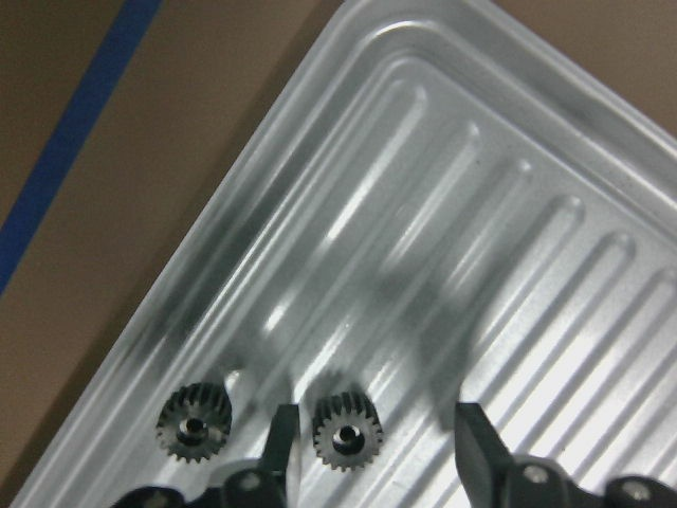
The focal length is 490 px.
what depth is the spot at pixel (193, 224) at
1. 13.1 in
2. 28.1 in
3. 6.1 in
3.

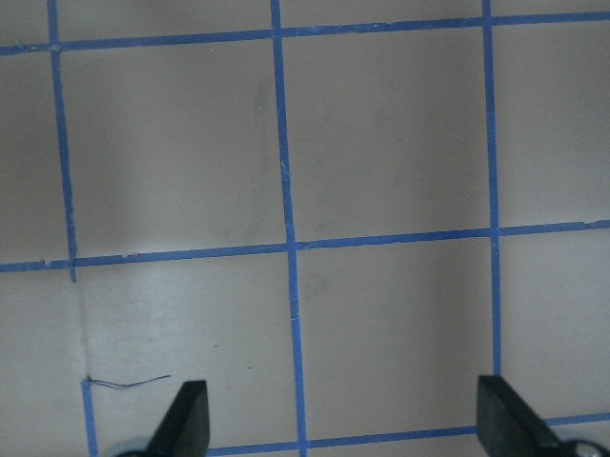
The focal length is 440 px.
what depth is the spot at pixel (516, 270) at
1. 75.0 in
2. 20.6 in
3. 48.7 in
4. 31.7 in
2.

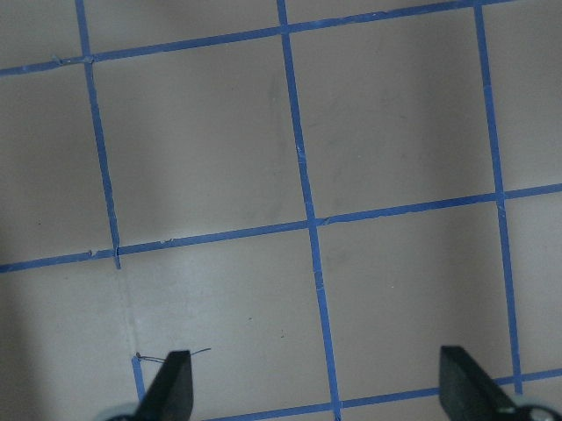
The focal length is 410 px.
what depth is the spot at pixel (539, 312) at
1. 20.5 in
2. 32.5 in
1.

